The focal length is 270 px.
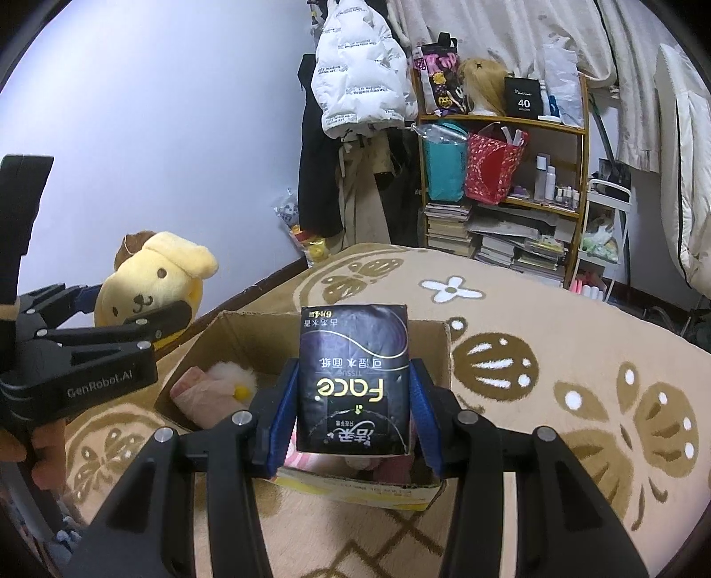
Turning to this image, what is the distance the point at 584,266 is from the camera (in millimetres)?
818

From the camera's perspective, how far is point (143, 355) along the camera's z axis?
0.091 m

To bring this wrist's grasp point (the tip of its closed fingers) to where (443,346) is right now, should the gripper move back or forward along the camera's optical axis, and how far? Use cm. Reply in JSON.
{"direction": "forward", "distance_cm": 9.9}

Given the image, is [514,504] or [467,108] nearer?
[514,504]

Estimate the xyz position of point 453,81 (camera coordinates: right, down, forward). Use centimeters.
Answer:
(39.6, -85.2, 79.1)

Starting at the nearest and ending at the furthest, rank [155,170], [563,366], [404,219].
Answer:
[563,366], [155,170], [404,219]

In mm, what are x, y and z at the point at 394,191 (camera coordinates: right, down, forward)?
(182, -474, 1182)

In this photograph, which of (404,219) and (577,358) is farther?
(404,219)

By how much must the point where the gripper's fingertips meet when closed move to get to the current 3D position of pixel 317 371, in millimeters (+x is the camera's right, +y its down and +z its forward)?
(-16, -6, -22)

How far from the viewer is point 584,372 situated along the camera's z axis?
0.260m

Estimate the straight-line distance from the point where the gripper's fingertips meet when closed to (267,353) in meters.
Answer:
0.216

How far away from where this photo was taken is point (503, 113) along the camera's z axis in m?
0.775

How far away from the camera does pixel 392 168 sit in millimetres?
1138

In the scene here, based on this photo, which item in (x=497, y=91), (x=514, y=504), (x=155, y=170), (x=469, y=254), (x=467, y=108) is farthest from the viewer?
(x=469, y=254)

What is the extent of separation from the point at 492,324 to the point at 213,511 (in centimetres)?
40.3

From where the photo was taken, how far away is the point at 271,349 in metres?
0.307

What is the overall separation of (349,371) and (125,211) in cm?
115.1

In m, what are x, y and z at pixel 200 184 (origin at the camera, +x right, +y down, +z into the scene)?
(-0.645, -0.463, 0.952)

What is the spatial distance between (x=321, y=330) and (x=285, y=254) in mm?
1350

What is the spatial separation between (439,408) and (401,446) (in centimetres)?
2.9

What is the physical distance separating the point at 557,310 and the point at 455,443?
439 millimetres

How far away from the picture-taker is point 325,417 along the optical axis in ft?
0.331

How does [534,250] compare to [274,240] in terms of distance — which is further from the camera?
[274,240]

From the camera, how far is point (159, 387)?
34.8cm

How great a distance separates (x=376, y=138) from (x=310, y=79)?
383mm

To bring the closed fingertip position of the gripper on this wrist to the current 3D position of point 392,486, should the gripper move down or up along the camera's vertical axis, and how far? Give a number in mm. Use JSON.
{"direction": "down", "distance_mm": 73}

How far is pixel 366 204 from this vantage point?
3.835 ft
